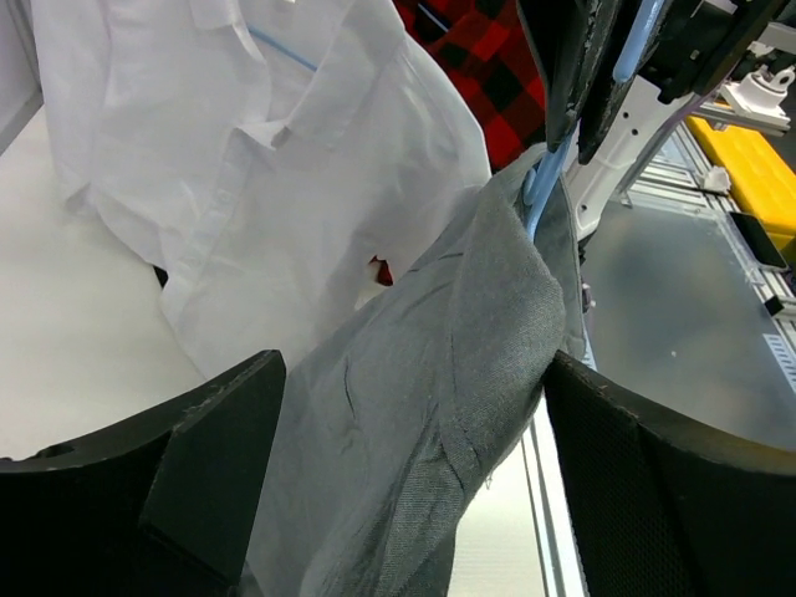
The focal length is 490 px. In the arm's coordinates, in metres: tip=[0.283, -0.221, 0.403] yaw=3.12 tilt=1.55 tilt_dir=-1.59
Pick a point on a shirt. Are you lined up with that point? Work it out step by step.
Shirt: pixel (255, 173)
Spot straight below the gripper: (329, 579)
Gap right in the picture ≈ -0.116 m
Gap up in the picture ≈ 0.302 m
Picture right, in the arm's axes = (cos(yaw), sin(yaw)) = (cos(3.12), sin(3.12)) = (-1.000, 0.022)
Picture up, in the arm's axes = (-sin(yaw), cos(yaw)) = (-0.022, -1.000)
Move = gap right × picture right + gap up × picture up = -0.116 × (-1.000, 0.022) + 0.302 × (-0.022, -1.000) = (0.109, -0.305) m
Target = tip + move = (0.283, -0.221) + (0.109, -0.305) = (0.392, -0.526) m
Length of the move = √(0.109² + (-0.305)²) = 0.324 m
Lined up (within 0.02 m)? 0.324 ≥ 0.02, so no
